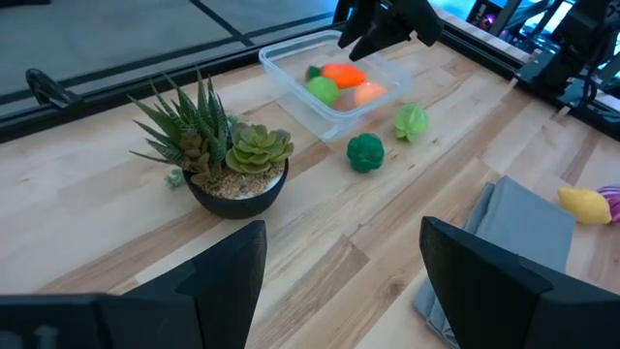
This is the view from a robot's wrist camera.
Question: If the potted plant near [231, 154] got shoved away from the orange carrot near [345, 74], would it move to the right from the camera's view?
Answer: no

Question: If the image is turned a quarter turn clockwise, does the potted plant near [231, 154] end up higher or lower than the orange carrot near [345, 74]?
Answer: higher

